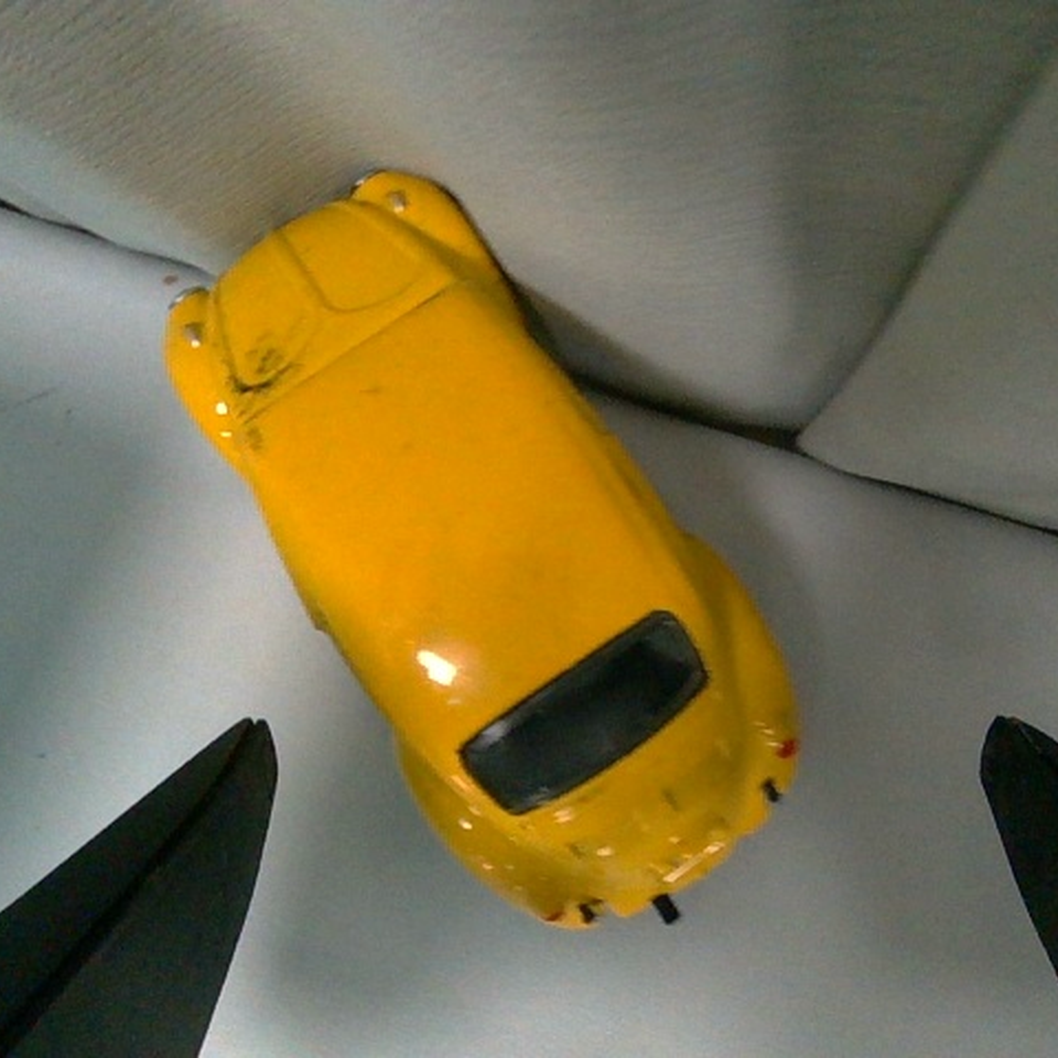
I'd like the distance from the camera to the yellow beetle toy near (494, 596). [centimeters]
approximately 8.9cm
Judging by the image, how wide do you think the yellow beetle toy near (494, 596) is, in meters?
approximately 0.038m
